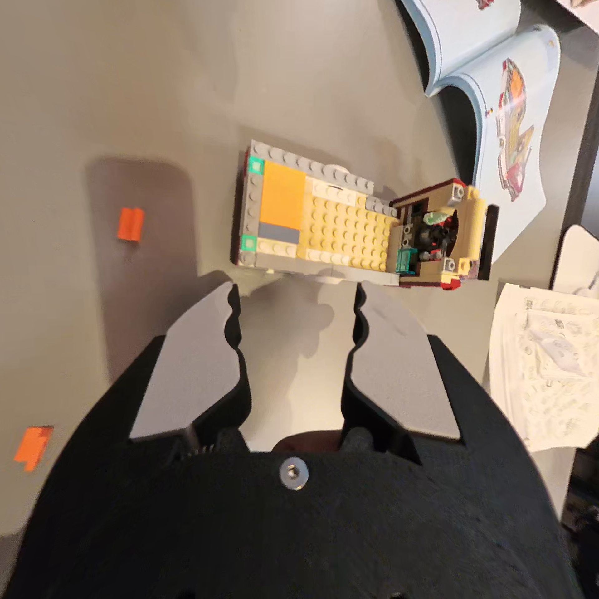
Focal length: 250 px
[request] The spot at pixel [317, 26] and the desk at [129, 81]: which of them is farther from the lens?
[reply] The spot at pixel [317, 26].
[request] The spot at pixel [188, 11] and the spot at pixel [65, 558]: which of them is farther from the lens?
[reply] The spot at pixel [188, 11].
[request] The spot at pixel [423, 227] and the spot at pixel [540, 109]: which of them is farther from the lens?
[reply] The spot at pixel [540, 109].
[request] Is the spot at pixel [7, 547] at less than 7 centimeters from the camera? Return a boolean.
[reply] False
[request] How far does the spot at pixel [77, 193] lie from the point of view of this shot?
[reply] 12.2 centimeters.
